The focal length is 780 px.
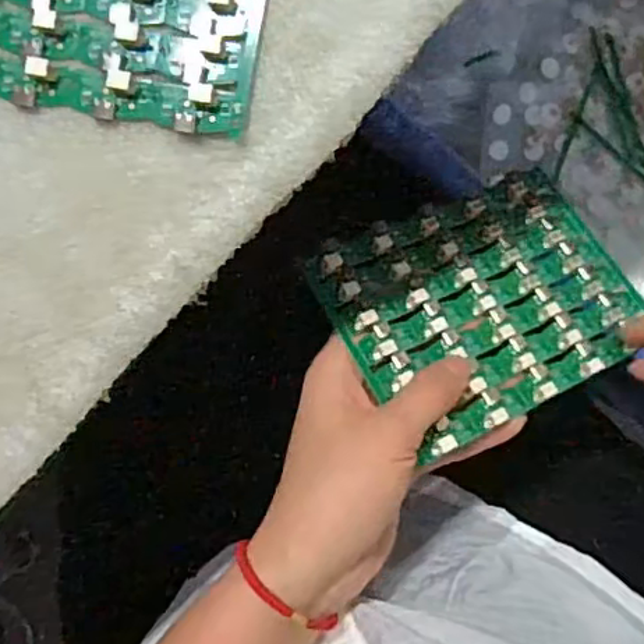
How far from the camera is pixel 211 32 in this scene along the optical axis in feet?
0.89

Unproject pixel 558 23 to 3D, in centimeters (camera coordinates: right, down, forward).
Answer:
(19.2, -24.3, 62.9)

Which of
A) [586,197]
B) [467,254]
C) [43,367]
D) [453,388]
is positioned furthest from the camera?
[586,197]

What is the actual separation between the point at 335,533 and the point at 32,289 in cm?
14.8

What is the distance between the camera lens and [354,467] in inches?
12.32

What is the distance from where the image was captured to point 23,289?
0.29 m

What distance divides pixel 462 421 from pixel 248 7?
7.84 inches

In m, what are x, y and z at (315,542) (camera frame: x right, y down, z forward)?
(-0.002, 0.086, 0.306)

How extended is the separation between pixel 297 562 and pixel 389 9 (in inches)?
8.18

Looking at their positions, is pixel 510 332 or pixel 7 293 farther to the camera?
pixel 510 332

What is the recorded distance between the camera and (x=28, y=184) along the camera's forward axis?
0.944 feet

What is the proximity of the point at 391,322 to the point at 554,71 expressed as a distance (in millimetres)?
361

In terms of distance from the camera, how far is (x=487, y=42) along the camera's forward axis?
62.2cm

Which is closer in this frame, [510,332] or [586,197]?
[510,332]

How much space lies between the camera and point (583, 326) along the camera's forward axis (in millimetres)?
395

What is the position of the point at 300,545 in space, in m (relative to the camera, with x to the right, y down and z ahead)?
(-0.008, 0.087, 0.308)

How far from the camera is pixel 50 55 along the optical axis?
0.28 meters

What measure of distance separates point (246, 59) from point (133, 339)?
0.354ft

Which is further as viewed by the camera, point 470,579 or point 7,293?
point 470,579

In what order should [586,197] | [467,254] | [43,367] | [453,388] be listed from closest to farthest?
[43,367] < [453,388] < [467,254] < [586,197]

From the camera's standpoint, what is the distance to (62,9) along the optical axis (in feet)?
0.90

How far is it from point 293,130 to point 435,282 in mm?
142

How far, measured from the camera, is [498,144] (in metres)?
0.63
